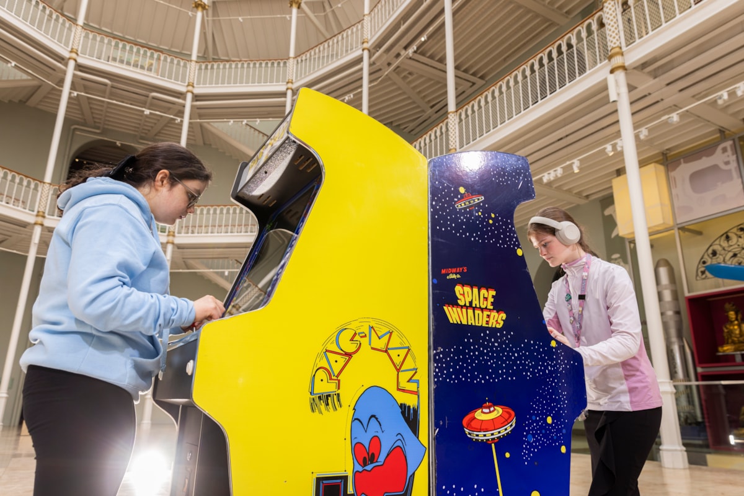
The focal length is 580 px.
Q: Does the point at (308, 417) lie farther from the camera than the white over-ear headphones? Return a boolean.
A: False
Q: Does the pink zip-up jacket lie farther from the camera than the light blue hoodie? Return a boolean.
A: True
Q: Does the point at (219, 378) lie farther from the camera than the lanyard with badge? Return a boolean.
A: False
